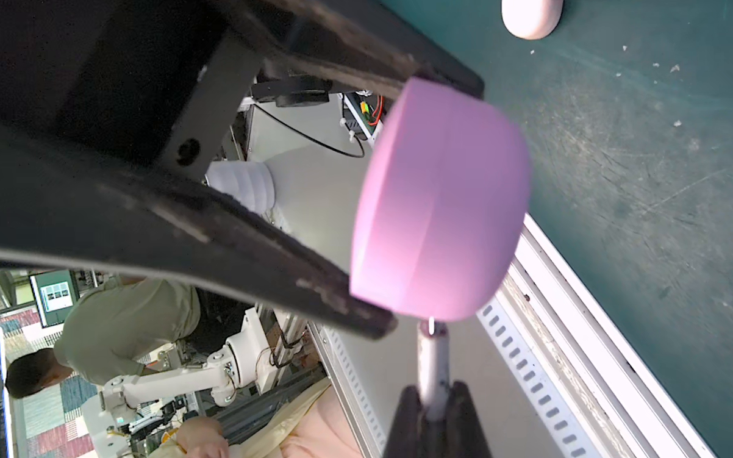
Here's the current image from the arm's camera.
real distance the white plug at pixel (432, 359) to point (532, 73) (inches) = 11
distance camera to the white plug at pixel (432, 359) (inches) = 4
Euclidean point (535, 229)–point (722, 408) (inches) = 6
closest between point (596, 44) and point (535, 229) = point (596, 44)
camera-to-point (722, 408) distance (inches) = 10
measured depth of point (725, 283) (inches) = 9
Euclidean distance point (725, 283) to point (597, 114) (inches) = 5
